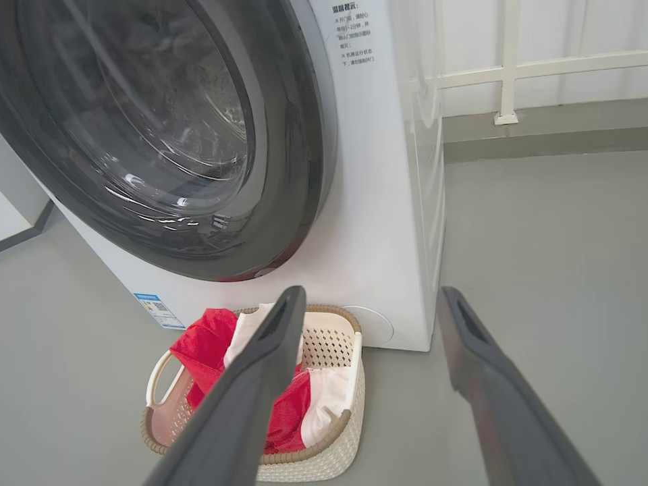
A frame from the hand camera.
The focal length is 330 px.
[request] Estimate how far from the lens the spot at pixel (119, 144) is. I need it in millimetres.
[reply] 483
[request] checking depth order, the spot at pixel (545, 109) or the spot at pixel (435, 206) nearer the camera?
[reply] spot at pixel (435, 206)
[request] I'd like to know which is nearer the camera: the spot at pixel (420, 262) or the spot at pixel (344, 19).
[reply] spot at pixel (344, 19)
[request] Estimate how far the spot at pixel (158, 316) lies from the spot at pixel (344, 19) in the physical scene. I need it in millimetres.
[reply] 662
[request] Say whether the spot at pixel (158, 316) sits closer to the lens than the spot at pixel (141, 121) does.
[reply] No
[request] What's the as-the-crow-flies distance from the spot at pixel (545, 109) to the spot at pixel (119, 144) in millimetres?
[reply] 1155
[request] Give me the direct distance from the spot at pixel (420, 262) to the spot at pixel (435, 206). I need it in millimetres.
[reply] 150
